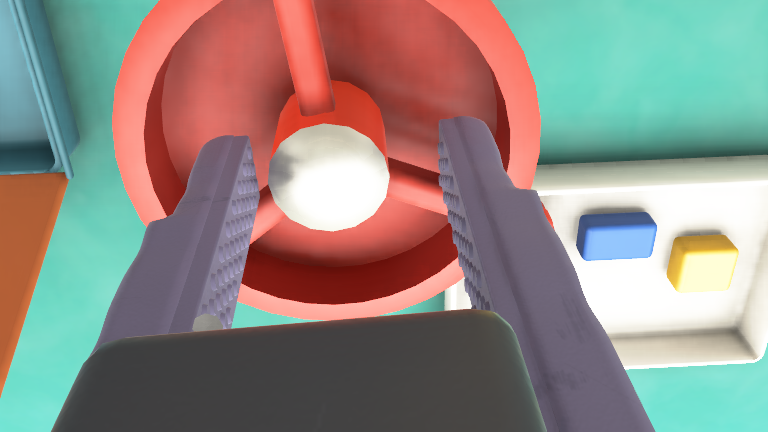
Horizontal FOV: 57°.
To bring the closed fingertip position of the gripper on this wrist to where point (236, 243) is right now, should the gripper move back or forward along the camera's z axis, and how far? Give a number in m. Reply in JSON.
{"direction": "back", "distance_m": 0.030}

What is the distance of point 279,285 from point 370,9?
7.8cm

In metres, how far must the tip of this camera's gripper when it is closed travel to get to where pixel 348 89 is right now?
0.019

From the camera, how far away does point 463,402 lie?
1.69 inches

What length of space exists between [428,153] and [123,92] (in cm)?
7.8

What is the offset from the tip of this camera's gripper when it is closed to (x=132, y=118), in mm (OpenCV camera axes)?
(-49, -9, -5)

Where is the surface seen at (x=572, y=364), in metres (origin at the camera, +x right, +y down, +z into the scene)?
(0.024, 0.019, 0.090)

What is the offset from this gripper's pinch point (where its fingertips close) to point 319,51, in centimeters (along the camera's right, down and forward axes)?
(-0.5, -2.2, -1.4)

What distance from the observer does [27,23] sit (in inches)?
11.21

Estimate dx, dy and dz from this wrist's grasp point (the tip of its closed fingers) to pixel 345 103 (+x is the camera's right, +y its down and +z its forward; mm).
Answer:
(0, -13, -1)

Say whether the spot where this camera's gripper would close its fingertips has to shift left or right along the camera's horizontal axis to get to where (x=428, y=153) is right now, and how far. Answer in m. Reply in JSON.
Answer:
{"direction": "right", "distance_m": 0.021}

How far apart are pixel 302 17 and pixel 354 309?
82 mm

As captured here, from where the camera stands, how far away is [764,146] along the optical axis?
365mm

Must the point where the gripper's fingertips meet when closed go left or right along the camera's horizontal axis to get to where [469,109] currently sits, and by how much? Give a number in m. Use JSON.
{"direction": "right", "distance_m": 0.031}

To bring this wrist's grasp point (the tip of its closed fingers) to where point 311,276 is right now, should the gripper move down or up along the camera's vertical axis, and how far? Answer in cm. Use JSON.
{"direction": "down", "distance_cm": 3.1}

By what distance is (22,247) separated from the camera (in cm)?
29.4

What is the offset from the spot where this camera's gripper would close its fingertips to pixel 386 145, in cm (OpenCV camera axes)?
(0.9, -0.5, 2.1)

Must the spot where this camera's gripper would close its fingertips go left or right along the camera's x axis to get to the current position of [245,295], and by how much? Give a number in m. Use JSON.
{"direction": "left", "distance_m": 0.029}

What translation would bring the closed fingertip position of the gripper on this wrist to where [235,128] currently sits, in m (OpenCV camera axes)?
(-0.030, -0.009, 0.016)

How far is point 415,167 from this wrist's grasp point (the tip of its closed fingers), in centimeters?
1.8
